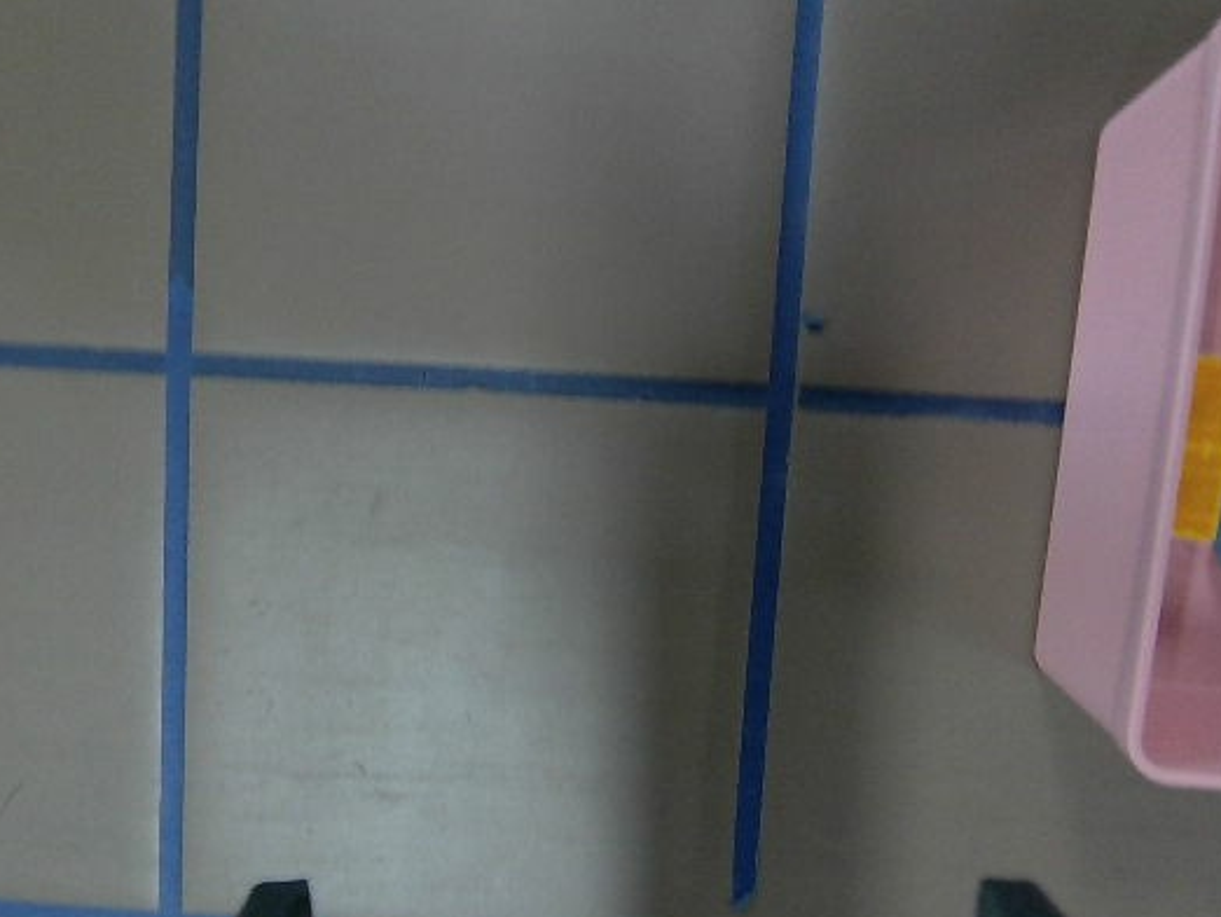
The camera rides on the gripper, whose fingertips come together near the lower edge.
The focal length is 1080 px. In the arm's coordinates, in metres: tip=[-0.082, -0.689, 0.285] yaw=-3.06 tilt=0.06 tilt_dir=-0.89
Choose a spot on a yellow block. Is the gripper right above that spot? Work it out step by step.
Yellow block: pixel (1219, 375)
Spot straight below the gripper: (626, 603)
Gap right in the image ≈ 0.223 m
Gap up in the image ≈ 0.085 m
Image right, in the arm's axes = (cos(yaw), sin(yaw)) = (cos(-3.06), sin(-3.06)) = (-0.997, -0.082)
Image up, in the arm's axes = (-sin(yaw), cos(yaw)) = (0.082, -0.997)
Move = gap right * image right + gap up * image up = 0.223 * (-0.997, -0.082) + 0.085 * (0.082, -0.997) = (-0.215, -0.103) m
New position = tip + move = (-0.082, -0.689) + (-0.215, -0.103) = (-0.297, -0.792) m
Length of the move = sqrt((-0.215)^2 + (-0.103)^2) = 0.238 m
Lined up (within 0.02 m)? 0.238 >= 0.02, so no
